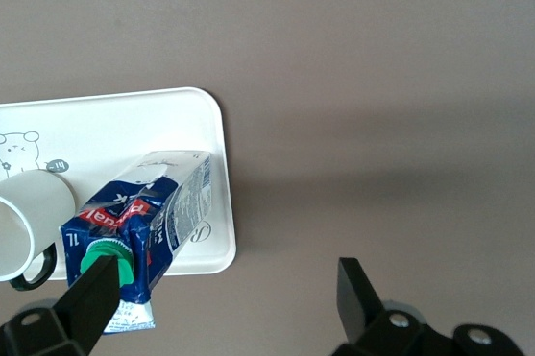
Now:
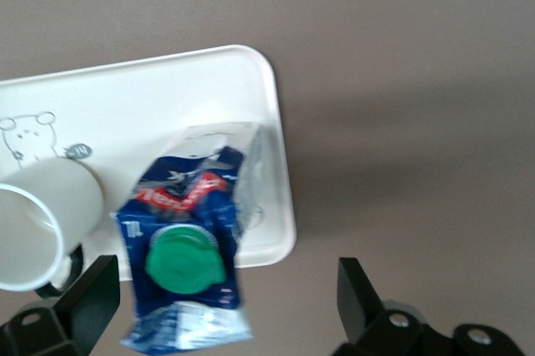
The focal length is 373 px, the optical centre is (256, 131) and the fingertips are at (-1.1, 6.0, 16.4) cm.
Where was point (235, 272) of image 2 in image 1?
[151, 277]
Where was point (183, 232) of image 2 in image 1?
[107, 245]
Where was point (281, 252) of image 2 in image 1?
[225, 263]
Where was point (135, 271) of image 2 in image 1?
[71, 271]
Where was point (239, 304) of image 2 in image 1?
[146, 301]
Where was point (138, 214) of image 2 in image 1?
[77, 229]
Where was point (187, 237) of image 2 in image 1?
[108, 248]
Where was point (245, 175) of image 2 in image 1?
[186, 197]
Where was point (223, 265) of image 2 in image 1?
[134, 271]
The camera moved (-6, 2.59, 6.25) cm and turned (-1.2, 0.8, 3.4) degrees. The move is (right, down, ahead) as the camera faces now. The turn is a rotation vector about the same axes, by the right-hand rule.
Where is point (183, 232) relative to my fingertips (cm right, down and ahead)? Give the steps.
Match in image 1: (107, 245)
Lens distortion: small
Without the rotation = (107, 245) rotated by (1.2, -0.8, -3.4) degrees = (109, 246)
Disparity in x = 109 - 183 = -74 px
Pixels from centre = 109 - 256 = -147 px
Depth = (focal length * move right - pixels from centre * move ahead) / disparity = (373 * (-6) - (-147) * 6.25) / (-74) = (-2238 - (-918.75)) / (-74) = -1319.25 / (-74) = 17.8 cm
Right of the camera = (x - centre x) * depth / focal length = (183 - 256) * 17.8 / 373 = -3.5 cm
Down from the camera = (y - centre y) * depth / focal length = (232 - 131) * 17.8 / 373 = 4.8 cm
Offset = (right, down, depth) - fingertips = (-3.5, 4.8, 17.8) - (-1.1, 6.0, 16.4) = (-2.4, -1.2, 1.4) cm
Between the fingers? no
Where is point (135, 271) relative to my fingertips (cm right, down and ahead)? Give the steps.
Match in image 1: (71, 271)
Lens distortion: small
Without the rotation = (71, 271) rotated by (1.2, -0.8, -3.4) degrees = (74, 274)
Disparity in x = 74 - 135 = -61 px
Pixels from centre = 74 - 256 = -182 px
Depth = (focal length * move right - pixels from centre * move ahead) / disparity = (373 * (-6) - (-182) * 6.25) / (-61) = (-2238 - (-1137.5)) / (-61) = -1100.5 / (-61) = 18.0 cm
Right of the camera = (x - centre x) * depth / focal length = (135 - 256) * 18.0 / 373 = -5.8 cm
Down from the camera = (y - centre y) * depth / focal length = (271 - 131) * 18.0 / 373 = 6.8 cm
Offset = (right, down, depth) - fingertips = (-5.8, 6.8, 18.0) - (-1.1, 6.0, 16.4) = (-4.7, 0.8, 1.6) cm
Between the fingers? no
